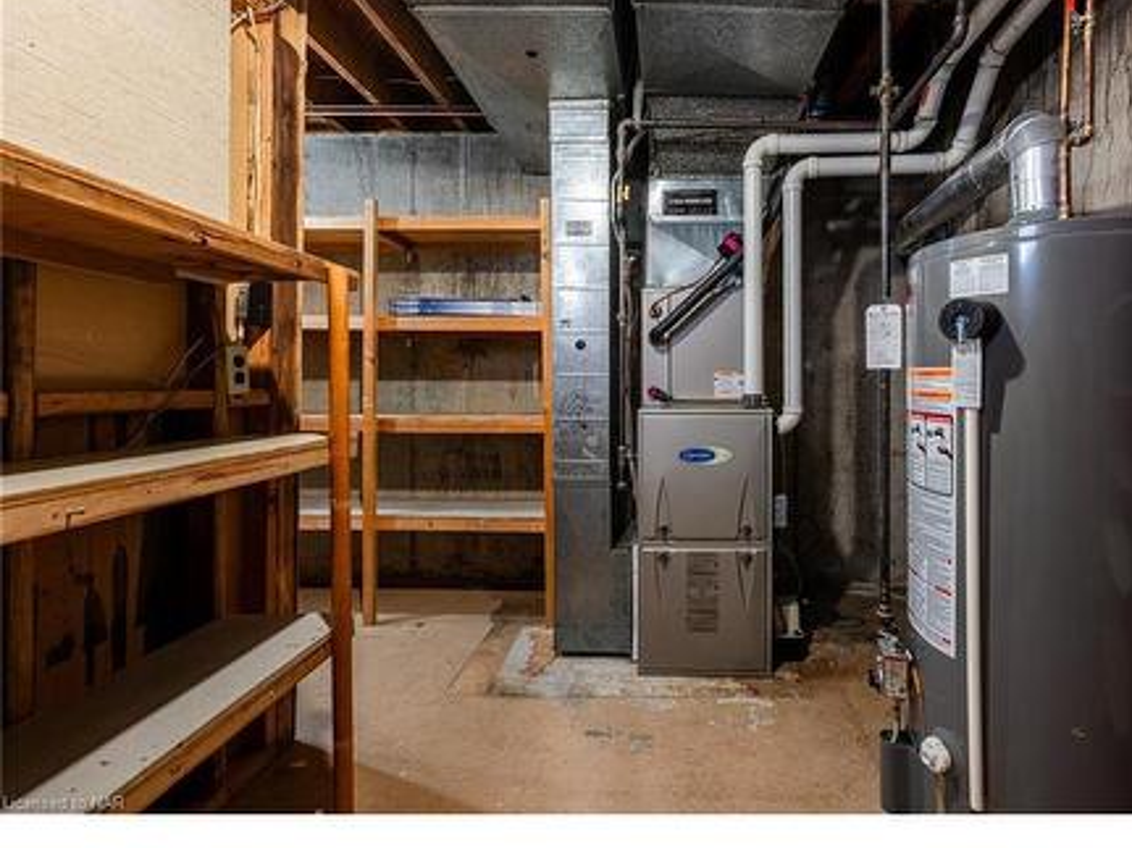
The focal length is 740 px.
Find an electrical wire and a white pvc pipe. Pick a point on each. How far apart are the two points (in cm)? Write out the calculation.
Electrical wire: at (172, 389), depth: about 155.5 cm
White pvc pipe: at (849, 169), depth: about 232.5 cm
Gap across the image: about 175.2 cm
Depth gap = 232.5 - 155.5 = 77.0 cm
Distance = sqrt(gap across the image^2 + depth gap^2) = sqrt(175.2^2 + 77.0^2) = 191.4 cm
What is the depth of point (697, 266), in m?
2.585
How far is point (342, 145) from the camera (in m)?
3.096
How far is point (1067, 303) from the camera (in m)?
1.235
